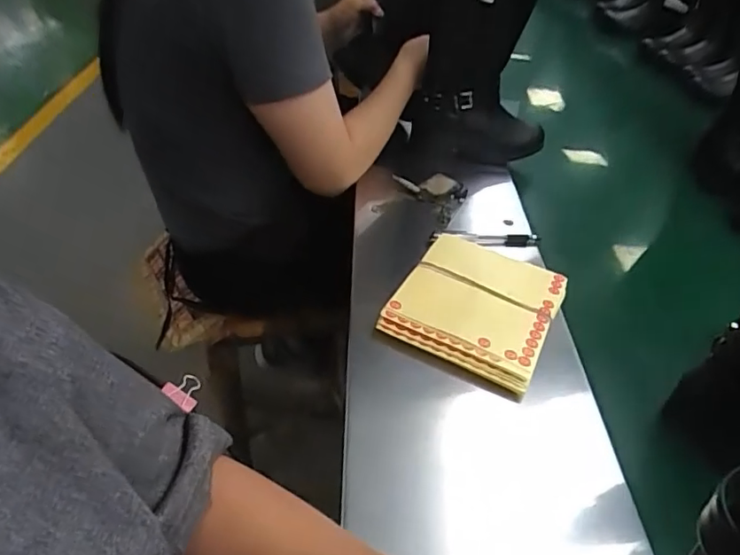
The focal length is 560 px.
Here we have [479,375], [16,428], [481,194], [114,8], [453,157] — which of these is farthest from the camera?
[481,194]

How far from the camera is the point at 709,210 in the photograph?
37.94 inches

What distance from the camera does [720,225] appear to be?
3.061ft

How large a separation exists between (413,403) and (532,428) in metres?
0.239

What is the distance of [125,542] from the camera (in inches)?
8.70

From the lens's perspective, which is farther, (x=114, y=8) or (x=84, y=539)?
(x=114, y=8)

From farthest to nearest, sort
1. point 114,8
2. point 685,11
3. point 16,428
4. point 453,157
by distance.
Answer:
1. point 685,11
2. point 453,157
3. point 114,8
4. point 16,428

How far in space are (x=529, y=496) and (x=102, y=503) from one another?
37.15 inches

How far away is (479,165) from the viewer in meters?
0.920

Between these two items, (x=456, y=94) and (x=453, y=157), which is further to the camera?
(x=453, y=157)

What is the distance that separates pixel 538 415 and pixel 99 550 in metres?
0.923

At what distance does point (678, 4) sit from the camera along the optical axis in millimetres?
1715

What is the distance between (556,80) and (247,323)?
1609 mm

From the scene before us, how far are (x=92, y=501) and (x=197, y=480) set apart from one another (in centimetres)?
10.8

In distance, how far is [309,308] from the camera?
86.8 centimetres

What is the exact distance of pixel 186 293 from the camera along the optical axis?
3.264 feet

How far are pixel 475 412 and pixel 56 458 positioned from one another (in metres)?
0.941

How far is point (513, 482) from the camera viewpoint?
103.5 cm

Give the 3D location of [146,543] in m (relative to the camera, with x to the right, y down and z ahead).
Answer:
(-0.092, 0.110, 0.227)

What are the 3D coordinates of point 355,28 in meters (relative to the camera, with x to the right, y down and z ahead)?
(-0.026, -0.456, 1.042)

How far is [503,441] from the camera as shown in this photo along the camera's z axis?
1.054 meters

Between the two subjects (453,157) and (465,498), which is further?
(465,498)

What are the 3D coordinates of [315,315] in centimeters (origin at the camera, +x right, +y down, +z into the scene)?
(-8.5, 6.0, 88.1)
